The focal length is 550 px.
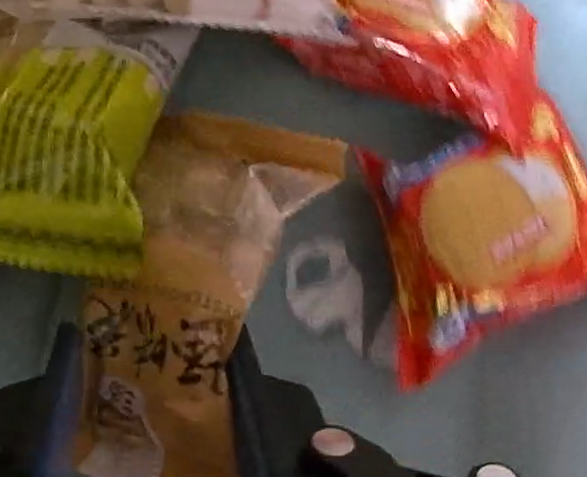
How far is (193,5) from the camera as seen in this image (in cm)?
11.8

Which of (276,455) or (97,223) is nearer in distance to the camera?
(276,455)

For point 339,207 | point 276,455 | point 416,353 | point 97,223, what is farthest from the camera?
point 339,207

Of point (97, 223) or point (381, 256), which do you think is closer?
point (97, 223)

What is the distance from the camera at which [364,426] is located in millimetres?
135

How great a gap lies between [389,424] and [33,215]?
3.95 inches

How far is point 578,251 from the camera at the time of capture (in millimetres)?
133

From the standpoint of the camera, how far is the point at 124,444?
104 millimetres

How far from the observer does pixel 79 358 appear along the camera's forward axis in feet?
0.329

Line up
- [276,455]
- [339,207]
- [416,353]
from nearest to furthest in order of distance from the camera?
[276,455]
[416,353]
[339,207]

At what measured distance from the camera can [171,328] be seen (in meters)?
0.104

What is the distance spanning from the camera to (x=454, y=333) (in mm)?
128

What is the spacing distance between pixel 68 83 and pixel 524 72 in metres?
0.124

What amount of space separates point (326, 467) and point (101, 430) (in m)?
0.053

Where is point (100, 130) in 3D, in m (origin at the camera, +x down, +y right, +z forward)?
(-0.022, -0.039, 0.106)

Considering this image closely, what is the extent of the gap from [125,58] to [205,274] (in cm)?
5.3

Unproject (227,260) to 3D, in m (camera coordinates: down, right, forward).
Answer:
(0.004, -0.013, 0.107)

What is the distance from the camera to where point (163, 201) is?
112mm

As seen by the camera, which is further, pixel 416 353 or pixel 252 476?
pixel 416 353

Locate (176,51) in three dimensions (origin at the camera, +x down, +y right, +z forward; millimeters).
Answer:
(-45, -27, 125)

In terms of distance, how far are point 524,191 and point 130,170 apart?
0.317ft

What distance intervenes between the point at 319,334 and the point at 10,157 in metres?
0.087

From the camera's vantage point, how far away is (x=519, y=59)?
0.147 metres
